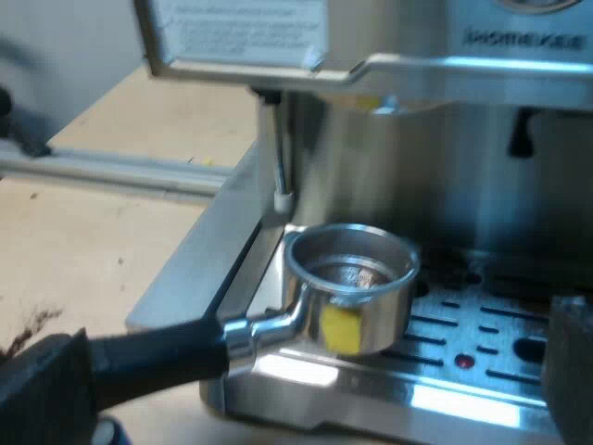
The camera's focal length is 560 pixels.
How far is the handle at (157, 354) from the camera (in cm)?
21.5
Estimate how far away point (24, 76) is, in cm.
121.6
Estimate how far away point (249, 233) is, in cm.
44.0
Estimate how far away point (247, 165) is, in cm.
51.3
